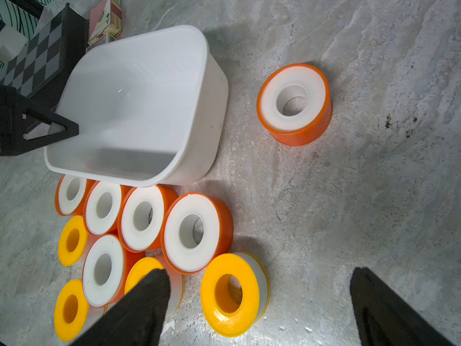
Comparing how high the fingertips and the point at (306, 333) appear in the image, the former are higher.
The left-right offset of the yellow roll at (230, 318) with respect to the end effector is 2 cm to the left.
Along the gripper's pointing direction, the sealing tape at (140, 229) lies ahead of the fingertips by 12 cm.
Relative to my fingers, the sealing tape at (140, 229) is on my left.
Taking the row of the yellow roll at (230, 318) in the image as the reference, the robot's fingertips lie above it.
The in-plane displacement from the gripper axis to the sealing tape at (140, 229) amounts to 13 cm to the left and 9 cm down.
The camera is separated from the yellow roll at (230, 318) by 18 cm.
